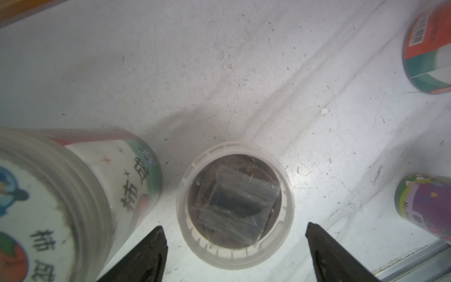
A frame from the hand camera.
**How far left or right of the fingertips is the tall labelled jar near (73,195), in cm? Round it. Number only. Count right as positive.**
-6

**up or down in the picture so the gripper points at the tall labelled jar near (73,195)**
up

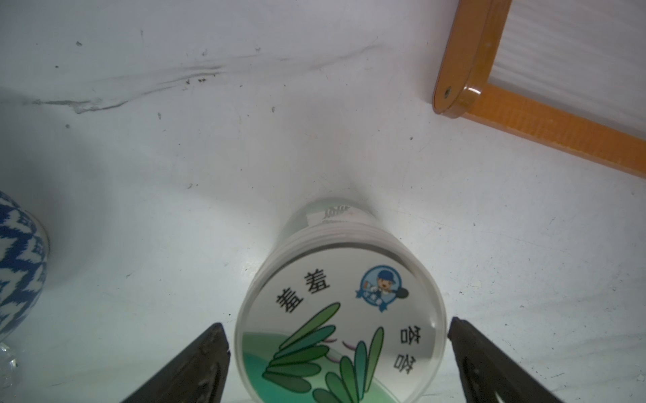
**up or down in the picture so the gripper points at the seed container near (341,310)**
up

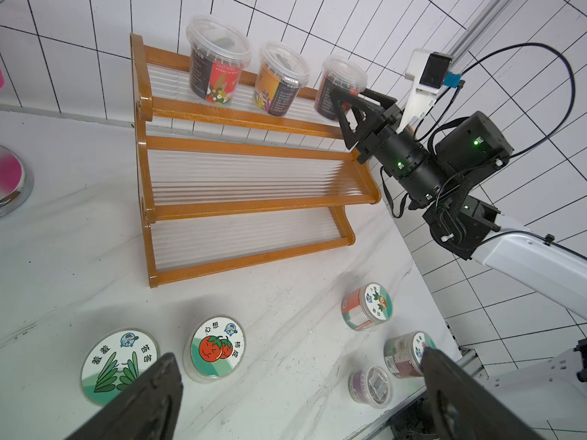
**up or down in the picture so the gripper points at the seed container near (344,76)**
up

